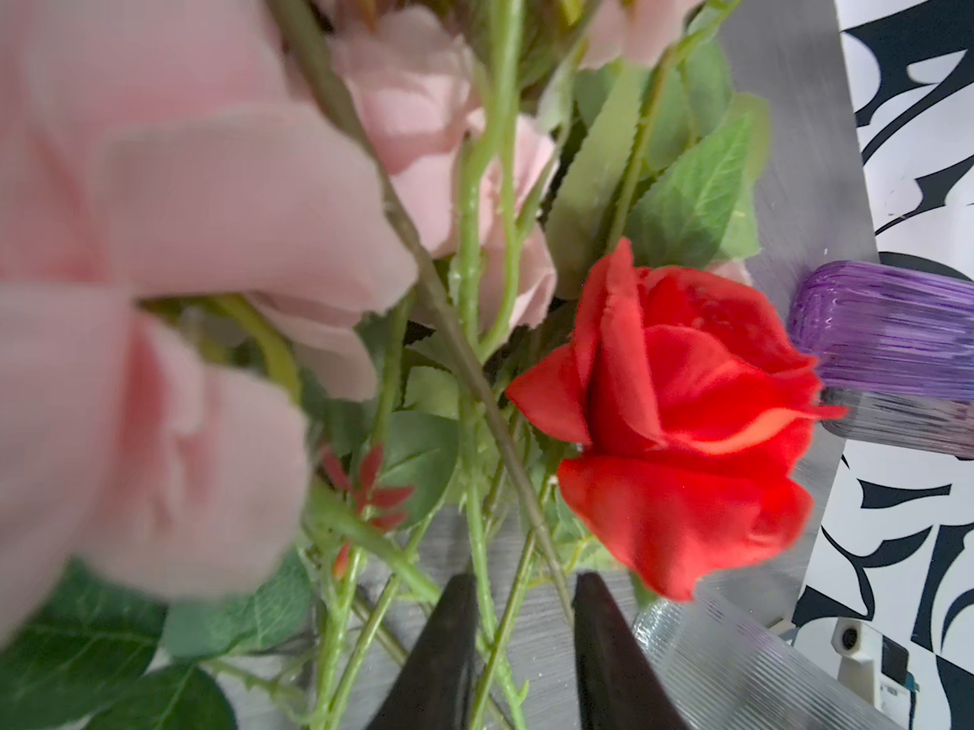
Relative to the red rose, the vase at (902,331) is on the right in the image.
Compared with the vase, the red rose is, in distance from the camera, closer.
